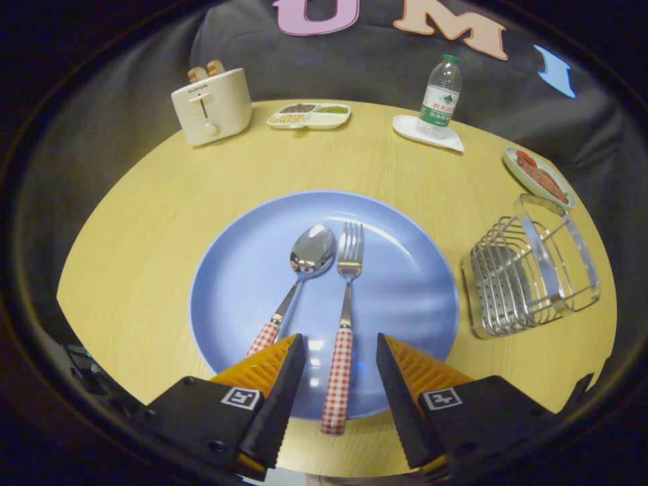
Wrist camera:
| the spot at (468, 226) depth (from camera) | 22 cm |
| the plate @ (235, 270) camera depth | 18 cm |
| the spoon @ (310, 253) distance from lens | 19 cm |
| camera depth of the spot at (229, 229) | 19 cm |
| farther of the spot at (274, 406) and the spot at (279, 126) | the spot at (279, 126) |
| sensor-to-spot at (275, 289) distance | 17 cm |
